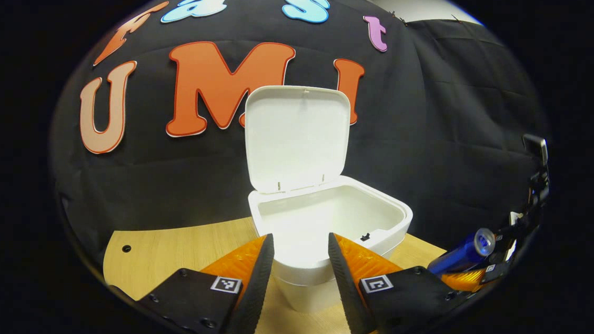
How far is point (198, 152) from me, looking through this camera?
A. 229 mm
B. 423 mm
B. 423 mm
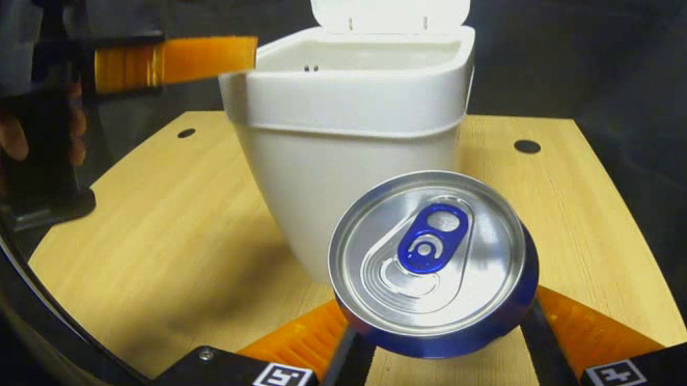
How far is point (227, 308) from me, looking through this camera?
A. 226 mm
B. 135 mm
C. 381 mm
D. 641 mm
C. 381 mm
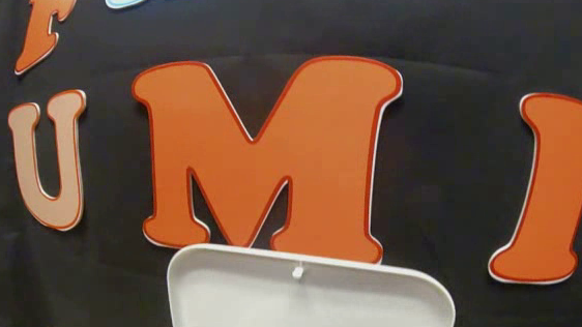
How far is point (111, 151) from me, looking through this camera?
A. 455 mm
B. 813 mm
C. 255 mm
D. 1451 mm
A. 455 mm
